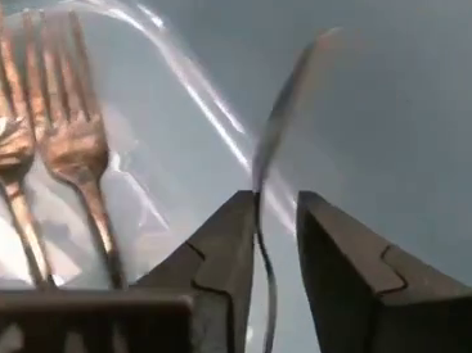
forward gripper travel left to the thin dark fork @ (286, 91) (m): 0.075
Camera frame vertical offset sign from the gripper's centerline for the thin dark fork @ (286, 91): up
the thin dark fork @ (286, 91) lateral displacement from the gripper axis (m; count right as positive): +0.010
